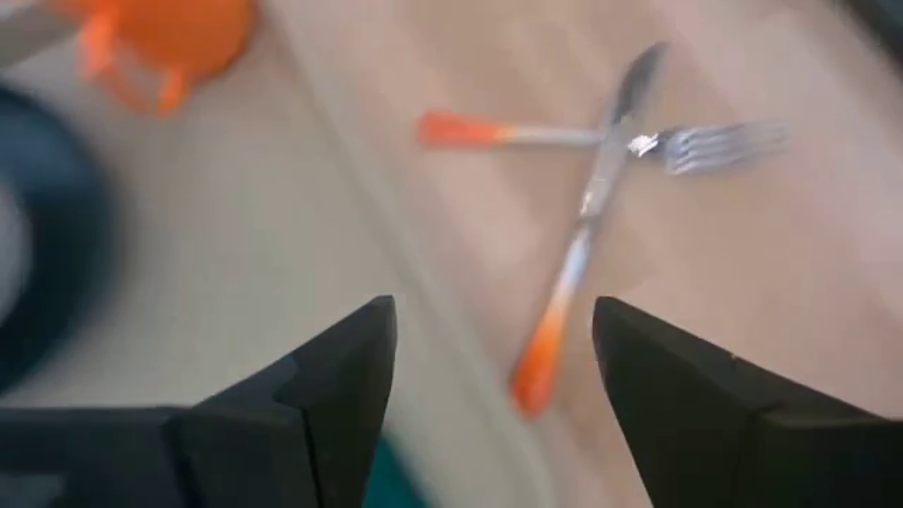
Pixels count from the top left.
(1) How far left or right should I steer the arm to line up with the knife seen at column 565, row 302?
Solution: 5.4 centimeters right
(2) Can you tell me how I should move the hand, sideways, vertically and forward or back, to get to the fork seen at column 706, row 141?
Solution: 14.2 centimeters right, 2.0 centimeters up, 18.4 centimeters forward
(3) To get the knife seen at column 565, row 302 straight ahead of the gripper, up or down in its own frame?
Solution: down
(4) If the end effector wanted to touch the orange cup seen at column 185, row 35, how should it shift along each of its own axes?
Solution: 15.5 centimeters left, 7.8 centimeters up, 17.7 centimeters forward
